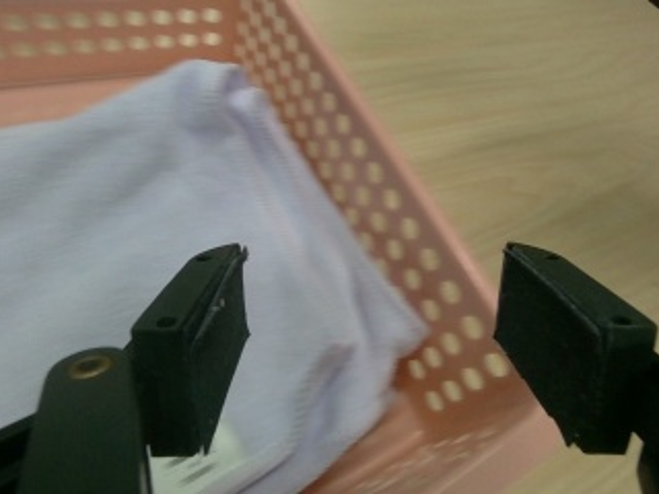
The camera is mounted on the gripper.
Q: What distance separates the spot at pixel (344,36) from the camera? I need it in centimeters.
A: I'd estimate 37.0 centimeters.
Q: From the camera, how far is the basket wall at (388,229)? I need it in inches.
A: The basket wall at (388,229) sits about 7.8 inches away.
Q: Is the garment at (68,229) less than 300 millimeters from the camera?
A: Yes.
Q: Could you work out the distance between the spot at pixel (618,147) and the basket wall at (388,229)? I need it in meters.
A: 0.295 meters
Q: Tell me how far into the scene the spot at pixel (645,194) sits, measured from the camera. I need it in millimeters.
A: Its depth is about 352 millimeters.
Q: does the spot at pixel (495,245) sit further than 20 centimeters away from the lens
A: Yes.
